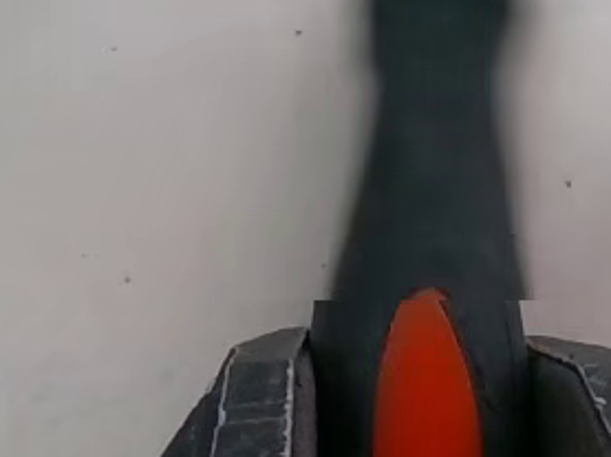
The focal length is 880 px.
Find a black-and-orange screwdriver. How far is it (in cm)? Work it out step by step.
Location: (429, 363)
Opposite edges: (334, 284), (521, 279)
Apparent size = sqrt((521 - 334)^2 + (284 - 279)^2) = 187 px
Real size: about 2.1 cm
Distance from the camera = focal length * real size / apparent size = 880 * 2.1 / 187 = 9.9 cm
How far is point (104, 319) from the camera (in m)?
0.101
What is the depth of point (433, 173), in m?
0.101
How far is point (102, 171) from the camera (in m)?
0.104
